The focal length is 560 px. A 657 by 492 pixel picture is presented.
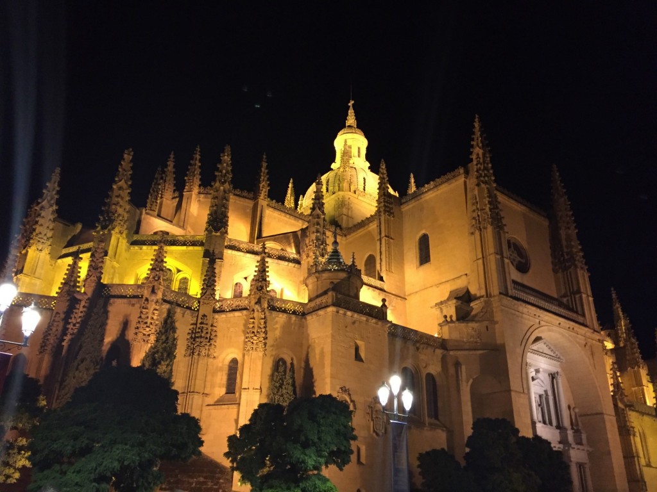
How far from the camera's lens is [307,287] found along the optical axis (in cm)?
2714

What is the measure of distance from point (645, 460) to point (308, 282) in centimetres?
2938

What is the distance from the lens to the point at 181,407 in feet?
75.5

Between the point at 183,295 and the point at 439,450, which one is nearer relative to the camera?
the point at 439,450

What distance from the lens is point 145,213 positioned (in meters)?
34.3

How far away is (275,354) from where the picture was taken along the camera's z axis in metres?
24.1

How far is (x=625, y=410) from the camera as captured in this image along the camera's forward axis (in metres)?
36.1

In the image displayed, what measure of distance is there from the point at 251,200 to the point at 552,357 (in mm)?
22214

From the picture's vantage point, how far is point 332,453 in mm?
17266

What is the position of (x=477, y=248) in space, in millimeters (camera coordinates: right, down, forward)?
(8301, 161, 31266)

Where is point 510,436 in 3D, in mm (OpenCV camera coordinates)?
(6844, 7182, 21141)

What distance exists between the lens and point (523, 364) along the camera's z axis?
29.0m

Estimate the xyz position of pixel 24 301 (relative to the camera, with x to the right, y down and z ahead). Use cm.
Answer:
(-1355, 247, 2502)

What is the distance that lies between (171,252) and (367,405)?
1430 cm

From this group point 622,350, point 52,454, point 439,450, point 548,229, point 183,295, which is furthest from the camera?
point 622,350

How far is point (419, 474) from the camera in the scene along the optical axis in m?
22.6

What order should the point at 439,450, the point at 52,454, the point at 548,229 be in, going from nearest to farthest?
1. the point at 52,454
2. the point at 439,450
3. the point at 548,229

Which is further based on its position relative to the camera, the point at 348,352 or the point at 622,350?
the point at 622,350

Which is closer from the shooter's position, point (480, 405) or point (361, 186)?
point (480, 405)

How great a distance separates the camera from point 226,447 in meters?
22.4

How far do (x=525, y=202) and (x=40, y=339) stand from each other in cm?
2949

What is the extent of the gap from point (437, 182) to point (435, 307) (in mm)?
8595

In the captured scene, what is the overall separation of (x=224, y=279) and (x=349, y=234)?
12616 millimetres
